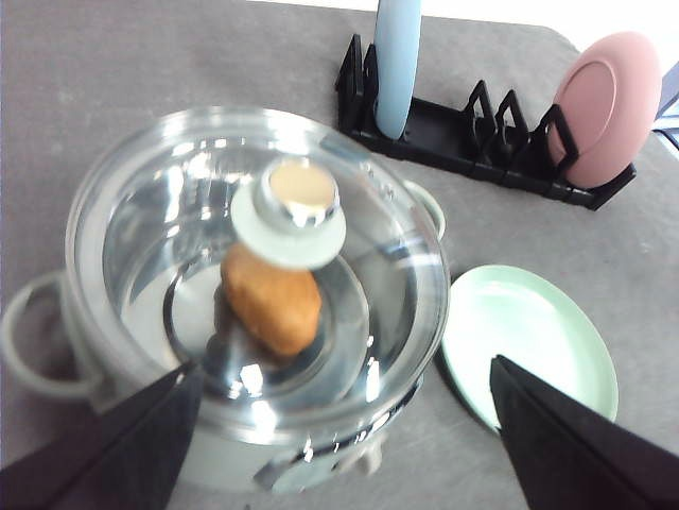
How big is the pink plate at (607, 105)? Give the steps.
True size ≈ 17.6 cm
Edges: (602, 38), (618, 174)
Size in pixels = sqrt((618 - 602)^2 + (174 - 38)^2) = 137 px
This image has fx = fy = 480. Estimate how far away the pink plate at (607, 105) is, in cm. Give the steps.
Distance from the camera = focal length * true size / size in pixels = 480 * 17.6 / 137 = 61.7 cm
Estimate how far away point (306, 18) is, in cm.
75.0
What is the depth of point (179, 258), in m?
0.386
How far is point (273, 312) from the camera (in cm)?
33.5
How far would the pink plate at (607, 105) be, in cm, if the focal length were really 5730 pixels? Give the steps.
Distance from the camera = focal length * true size / size in pixels = 5730 * 17.6 / 137 = 736.1 cm
